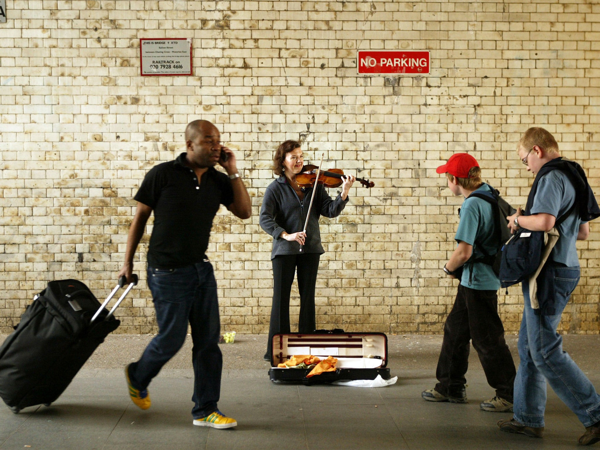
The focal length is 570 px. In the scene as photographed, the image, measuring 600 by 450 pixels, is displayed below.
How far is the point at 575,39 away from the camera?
6352 millimetres

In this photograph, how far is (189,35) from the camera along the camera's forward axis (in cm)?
625

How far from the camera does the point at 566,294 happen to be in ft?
11.0

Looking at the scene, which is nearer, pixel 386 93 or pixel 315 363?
pixel 315 363

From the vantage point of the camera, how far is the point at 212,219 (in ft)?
12.0

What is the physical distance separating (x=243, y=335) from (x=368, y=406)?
103 inches

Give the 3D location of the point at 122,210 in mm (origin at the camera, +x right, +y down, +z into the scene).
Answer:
(-1987, -159, 6371)

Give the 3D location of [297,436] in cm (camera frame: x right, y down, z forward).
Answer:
(-2, 129, 348)

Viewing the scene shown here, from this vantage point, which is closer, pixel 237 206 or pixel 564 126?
pixel 237 206

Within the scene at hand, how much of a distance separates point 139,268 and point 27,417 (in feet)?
9.24

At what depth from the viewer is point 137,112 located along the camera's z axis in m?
6.30

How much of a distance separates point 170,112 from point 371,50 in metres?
2.33

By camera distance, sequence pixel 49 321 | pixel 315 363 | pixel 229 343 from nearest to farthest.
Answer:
pixel 49 321 < pixel 315 363 < pixel 229 343

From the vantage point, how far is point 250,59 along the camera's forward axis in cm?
629

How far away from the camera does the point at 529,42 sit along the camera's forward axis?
6348 millimetres

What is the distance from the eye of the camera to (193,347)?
358 centimetres

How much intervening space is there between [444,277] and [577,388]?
10.6ft

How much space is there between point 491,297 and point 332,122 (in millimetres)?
3116

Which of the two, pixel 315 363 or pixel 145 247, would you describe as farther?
pixel 145 247

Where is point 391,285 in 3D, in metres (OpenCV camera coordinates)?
(1.04, 0.68, 6.46)

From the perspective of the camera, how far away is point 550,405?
4066 mm

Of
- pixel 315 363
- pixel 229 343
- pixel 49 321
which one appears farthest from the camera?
pixel 229 343

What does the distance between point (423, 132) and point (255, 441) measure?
4.13 meters
